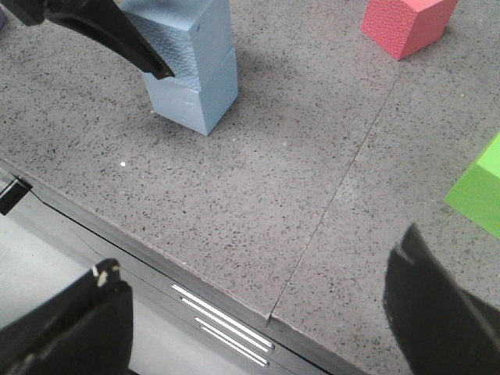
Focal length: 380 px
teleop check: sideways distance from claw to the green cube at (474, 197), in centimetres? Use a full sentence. Lining my fingers up with the green cube at (474, 197) takes a sideways move of 16.8 cm right.
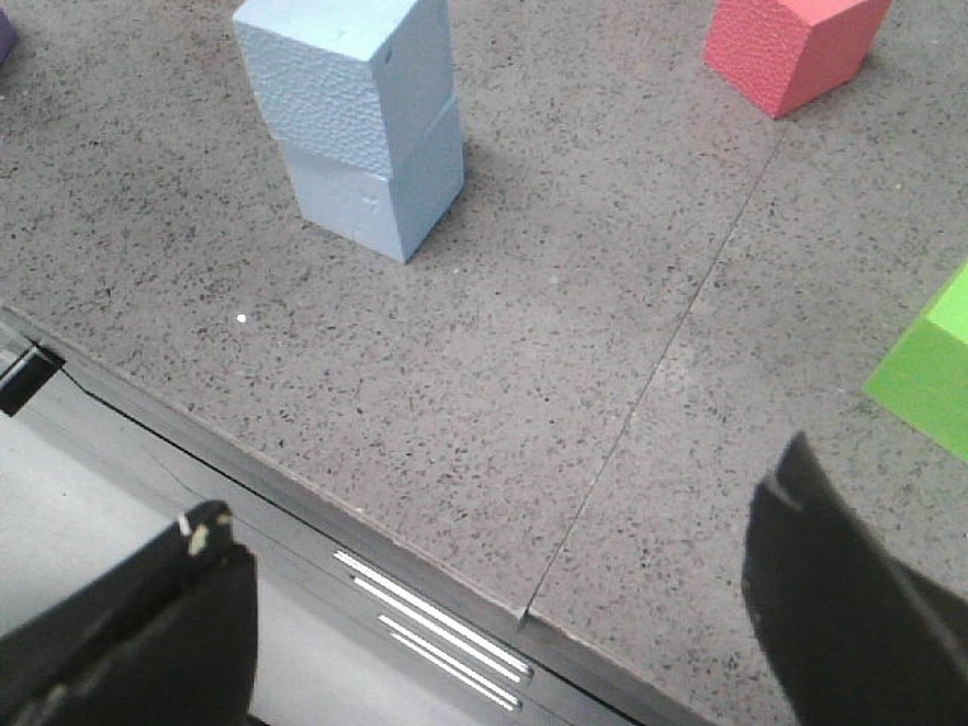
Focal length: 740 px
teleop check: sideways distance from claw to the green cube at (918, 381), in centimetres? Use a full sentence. Lining my fingers up with the green cube at (918, 381) takes a sideways move of 16.8 cm right.
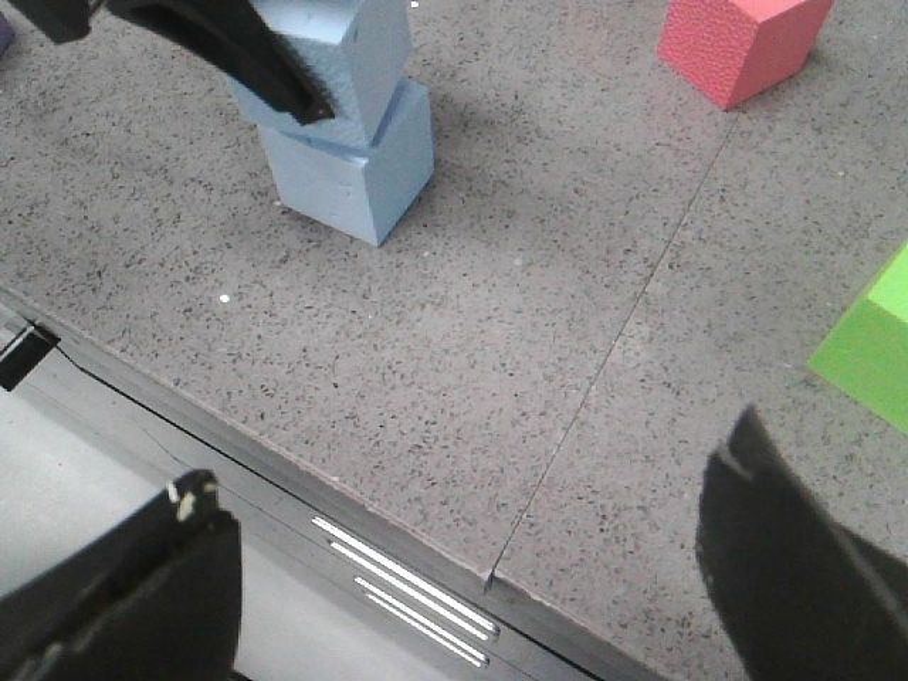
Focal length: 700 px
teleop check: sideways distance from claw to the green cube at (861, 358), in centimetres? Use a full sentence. Lining my fingers up with the green cube at (861, 358) takes a sideways move of 16.8 cm right.
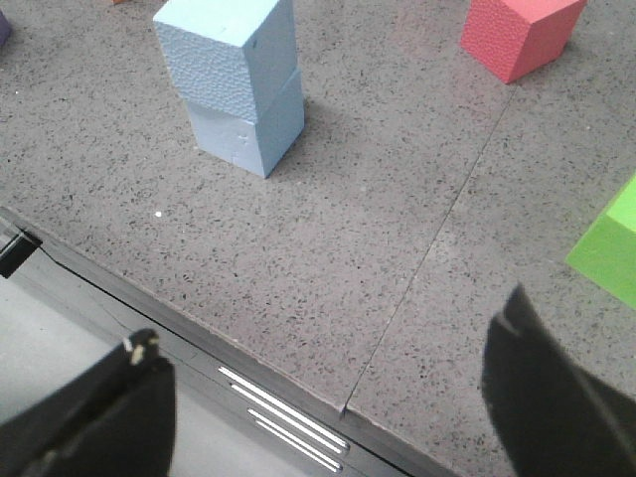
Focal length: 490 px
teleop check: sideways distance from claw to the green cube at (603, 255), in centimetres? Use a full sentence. Lining my fingers up with the green cube at (603, 255) takes a sideways move of 16.8 cm right.
